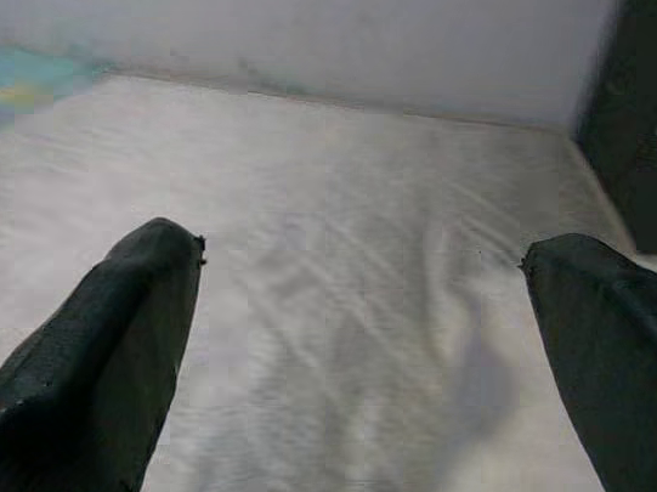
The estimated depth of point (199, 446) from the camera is 48 centimetres.
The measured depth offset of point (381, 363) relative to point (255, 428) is 8 centimetres.
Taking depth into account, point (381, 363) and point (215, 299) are 23 centimetres apart.
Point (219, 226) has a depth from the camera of 78 centimetres.
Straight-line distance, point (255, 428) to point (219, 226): 36 centimetres.
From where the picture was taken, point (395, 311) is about 65 centimetres away.
